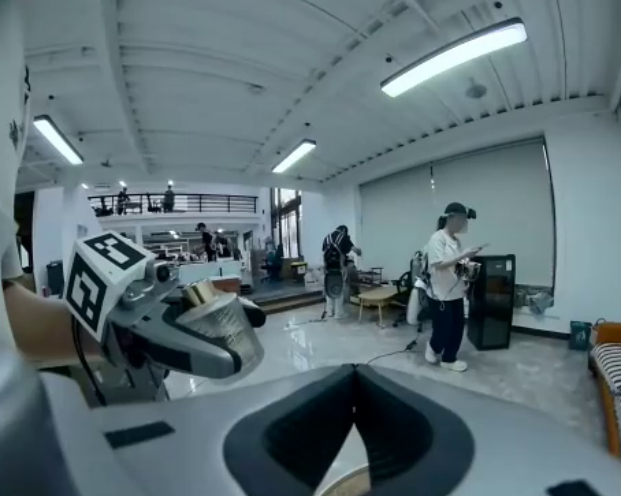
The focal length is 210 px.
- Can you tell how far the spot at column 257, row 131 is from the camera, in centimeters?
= 301.5
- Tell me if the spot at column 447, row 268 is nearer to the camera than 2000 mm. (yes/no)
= Yes.
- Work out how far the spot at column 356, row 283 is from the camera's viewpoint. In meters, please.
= 4.450
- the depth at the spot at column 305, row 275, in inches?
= 217.2
